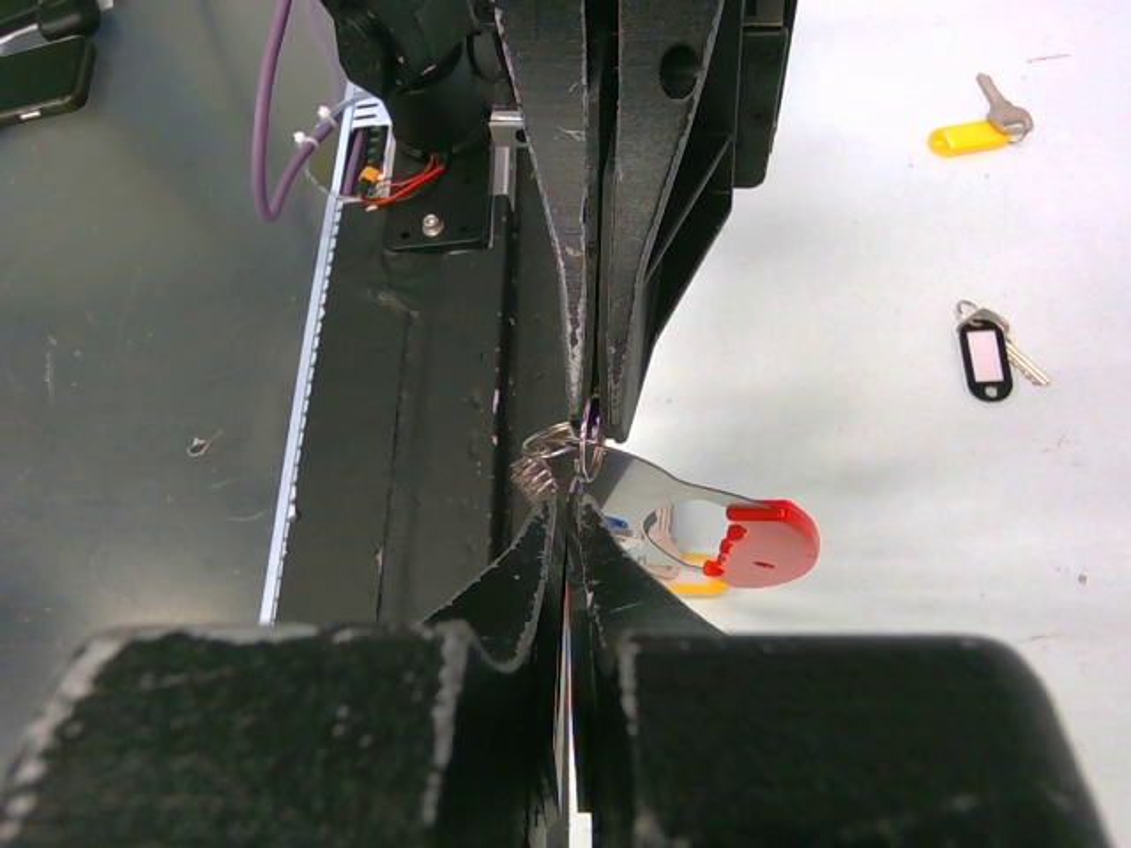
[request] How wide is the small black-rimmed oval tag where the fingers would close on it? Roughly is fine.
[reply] 23 millimetres
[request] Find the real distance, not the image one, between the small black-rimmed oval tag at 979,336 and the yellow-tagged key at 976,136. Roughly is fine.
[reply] 141 millimetres
